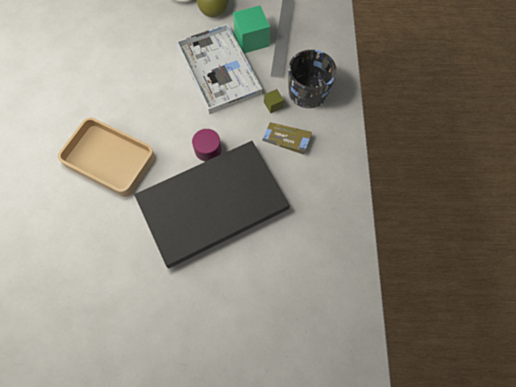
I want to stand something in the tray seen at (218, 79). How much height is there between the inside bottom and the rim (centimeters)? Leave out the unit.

1.6

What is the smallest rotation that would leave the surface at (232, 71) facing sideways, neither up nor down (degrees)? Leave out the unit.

90

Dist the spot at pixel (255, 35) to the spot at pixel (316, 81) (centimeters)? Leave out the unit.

15.0

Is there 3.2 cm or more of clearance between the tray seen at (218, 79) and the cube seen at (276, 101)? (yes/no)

No

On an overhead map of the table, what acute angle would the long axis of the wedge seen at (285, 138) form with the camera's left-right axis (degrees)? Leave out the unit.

21

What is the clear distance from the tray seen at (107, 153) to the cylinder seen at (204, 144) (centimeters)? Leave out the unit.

7.3

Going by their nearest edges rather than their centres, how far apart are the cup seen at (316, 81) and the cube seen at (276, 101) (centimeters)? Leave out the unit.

2.1

